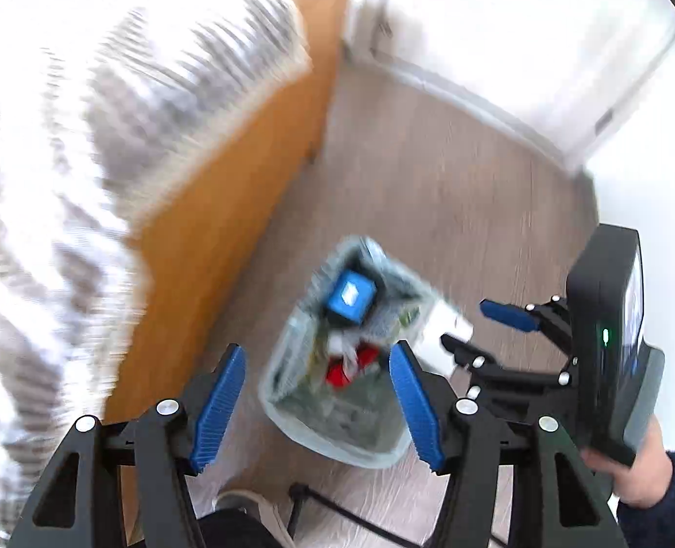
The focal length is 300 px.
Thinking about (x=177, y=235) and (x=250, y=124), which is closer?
(x=177, y=235)

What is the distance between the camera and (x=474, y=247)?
2.293ft

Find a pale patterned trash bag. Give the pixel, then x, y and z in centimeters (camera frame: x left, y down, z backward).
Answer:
(286, 385), at (7.0, 15.7, -39.9)

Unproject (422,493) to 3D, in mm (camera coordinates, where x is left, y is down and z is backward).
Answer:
(-194, 469, -501)

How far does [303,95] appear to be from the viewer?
1.283 feet

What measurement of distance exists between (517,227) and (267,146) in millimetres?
725

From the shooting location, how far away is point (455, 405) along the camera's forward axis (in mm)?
78

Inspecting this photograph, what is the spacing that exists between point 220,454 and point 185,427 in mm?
552

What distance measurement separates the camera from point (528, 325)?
0.684 feet

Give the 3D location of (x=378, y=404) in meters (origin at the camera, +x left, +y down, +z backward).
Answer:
(-0.072, 0.221, -0.476)

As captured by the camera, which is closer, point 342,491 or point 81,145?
point 81,145

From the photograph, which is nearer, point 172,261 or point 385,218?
point 172,261

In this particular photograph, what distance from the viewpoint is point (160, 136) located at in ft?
0.538

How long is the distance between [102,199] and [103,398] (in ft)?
0.461

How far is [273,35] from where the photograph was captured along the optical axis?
0.221 metres

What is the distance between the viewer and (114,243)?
13.7 cm

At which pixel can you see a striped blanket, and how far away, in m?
(77, 151), 0.116 m

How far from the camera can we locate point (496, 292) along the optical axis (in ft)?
2.199

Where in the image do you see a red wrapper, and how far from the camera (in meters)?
(337, 375), 0.464 meters

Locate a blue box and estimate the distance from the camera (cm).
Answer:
(350, 297), 45.0 cm

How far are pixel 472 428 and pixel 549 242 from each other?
0.933 m
